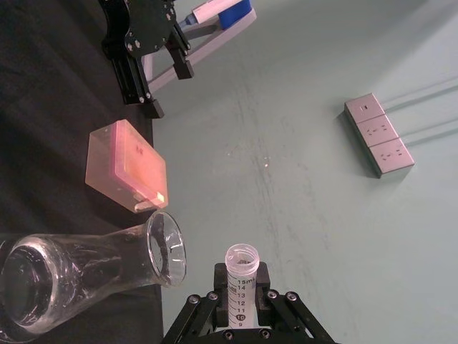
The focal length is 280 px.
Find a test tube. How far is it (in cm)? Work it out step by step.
Location: (242, 257)
Edge pixels: (227, 286), (255, 286)
Apparent span = 255 - 227 = 28 px
Real span ≈ 1.4 cm
Depth = focal length × real span / apparent span = 280 × 1.4 / 28 = 14.0 cm
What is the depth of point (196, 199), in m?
0.88
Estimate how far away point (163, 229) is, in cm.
16.8
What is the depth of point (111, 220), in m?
0.37
